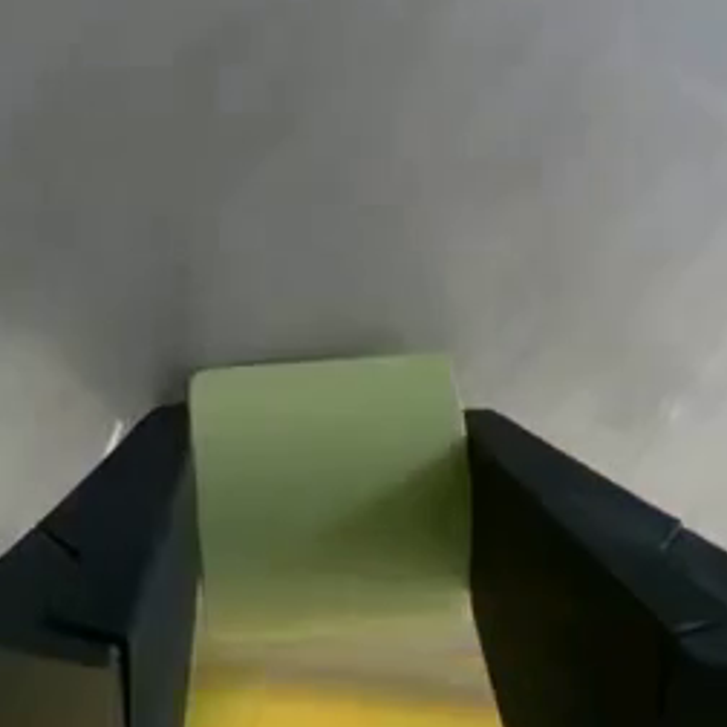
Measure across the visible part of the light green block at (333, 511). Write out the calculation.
Real size ≈ 2.8 cm
Endpoints: (322, 361), (342, 631)
Size in the image = √((342 − 322)² + (631 − 361)²) = 271 px
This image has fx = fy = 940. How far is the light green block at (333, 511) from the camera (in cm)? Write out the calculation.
Depth = focal length × real size / size in the image = 940 × 2.8 / 271 = 9.7 cm
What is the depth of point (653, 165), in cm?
10.0
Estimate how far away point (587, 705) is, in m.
0.07
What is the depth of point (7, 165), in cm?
8.8
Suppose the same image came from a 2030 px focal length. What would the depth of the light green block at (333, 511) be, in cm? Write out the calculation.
Depth = focal length × real size / size in the image = 2030 × 2.8 / 271 = 21.0 cm
